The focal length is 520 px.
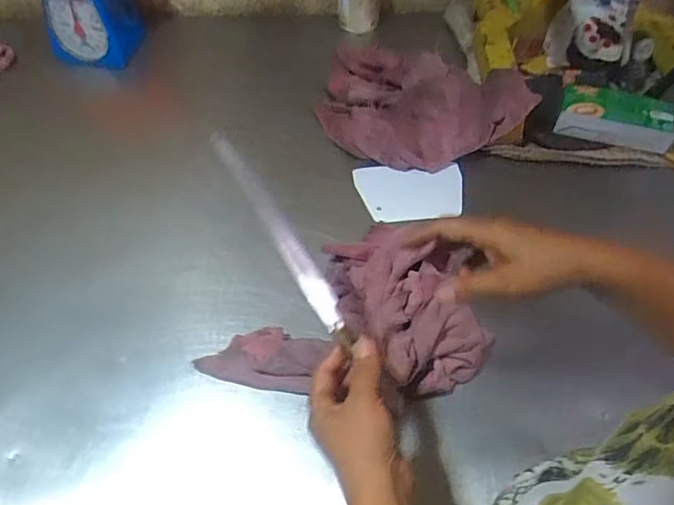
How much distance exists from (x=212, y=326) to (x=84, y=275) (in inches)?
7.15

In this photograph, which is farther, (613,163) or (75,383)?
(613,163)

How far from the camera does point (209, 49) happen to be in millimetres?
1055

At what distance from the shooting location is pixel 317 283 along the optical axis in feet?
1.416

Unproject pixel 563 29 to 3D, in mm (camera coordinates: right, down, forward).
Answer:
(340, -335, 773)

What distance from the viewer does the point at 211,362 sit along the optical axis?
571mm

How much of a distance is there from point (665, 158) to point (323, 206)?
48.3 centimetres

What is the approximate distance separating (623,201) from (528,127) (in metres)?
0.182

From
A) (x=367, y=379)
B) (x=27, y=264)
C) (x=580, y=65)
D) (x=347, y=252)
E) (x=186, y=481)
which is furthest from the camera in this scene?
(x=580, y=65)

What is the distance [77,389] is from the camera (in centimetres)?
57.0

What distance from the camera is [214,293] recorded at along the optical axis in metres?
0.636

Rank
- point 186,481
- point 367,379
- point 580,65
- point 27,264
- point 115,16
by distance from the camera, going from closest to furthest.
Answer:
1. point 367,379
2. point 186,481
3. point 27,264
4. point 580,65
5. point 115,16

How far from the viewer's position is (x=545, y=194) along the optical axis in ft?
2.496

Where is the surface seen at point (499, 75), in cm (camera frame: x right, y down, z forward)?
(22.9, -24.8, 72.6)

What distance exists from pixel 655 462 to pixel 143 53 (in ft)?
3.349

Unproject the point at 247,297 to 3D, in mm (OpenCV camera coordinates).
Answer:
(-105, 54, 628)

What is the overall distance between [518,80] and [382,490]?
0.596 meters

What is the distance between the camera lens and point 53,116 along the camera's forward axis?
102.7cm

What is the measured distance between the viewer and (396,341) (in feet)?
1.761

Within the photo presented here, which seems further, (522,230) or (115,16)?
(115,16)

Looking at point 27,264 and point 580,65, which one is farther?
point 580,65

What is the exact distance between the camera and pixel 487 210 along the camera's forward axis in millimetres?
792

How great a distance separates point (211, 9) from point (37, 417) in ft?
2.478
